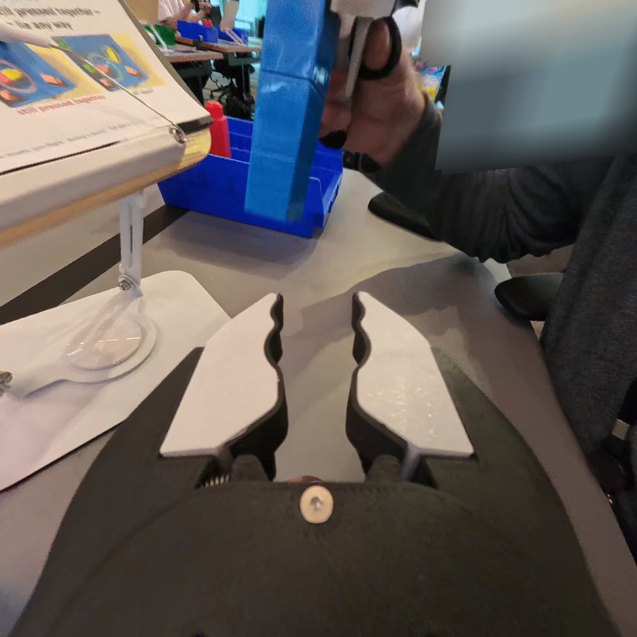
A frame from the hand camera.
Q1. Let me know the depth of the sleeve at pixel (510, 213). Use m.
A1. 0.362 meters.

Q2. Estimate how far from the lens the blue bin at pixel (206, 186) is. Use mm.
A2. Depth: 422 millimeters.

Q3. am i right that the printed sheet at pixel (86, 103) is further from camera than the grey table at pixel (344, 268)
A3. no

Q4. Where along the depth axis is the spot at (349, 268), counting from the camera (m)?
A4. 0.418 meters or so.

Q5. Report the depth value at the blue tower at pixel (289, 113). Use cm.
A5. Somewhere near 14.9 centimeters.

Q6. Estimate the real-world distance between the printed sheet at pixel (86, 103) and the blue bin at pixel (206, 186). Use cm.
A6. Estimated: 26.8 centimeters.

